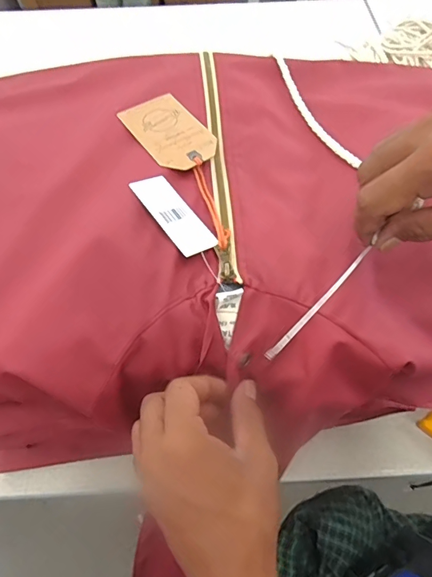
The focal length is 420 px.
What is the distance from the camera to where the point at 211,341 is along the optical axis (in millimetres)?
301

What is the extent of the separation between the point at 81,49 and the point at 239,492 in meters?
1.10

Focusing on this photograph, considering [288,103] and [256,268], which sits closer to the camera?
[256,268]

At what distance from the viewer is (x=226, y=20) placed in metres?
1.06

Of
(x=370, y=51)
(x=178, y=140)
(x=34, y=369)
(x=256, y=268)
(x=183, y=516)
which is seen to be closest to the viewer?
(x=183, y=516)

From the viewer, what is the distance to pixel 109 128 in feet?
1.26

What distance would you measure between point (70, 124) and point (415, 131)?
0.29m

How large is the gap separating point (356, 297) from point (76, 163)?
25.0cm

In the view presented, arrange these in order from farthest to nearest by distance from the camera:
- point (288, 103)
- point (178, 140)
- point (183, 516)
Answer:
point (288, 103) > point (178, 140) > point (183, 516)

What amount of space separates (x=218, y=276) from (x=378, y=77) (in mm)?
323

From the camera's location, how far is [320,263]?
0.32 m

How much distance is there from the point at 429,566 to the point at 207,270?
28.3cm

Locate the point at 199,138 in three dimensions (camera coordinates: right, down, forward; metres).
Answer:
(-0.015, -0.134, 0.376)

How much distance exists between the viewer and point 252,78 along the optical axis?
1.443 feet

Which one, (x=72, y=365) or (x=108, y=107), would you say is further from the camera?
(x=108, y=107)

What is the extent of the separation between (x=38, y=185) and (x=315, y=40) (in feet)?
3.19

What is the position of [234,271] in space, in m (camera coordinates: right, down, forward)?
(0.014, -0.012, 0.308)

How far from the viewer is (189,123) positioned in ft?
1.27

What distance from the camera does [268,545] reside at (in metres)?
0.23

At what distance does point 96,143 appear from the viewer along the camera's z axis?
370mm

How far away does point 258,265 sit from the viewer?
1.043 ft

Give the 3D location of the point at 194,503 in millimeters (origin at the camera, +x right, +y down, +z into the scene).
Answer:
(-12, 119, 232)

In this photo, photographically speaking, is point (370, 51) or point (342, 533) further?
point (370, 51)
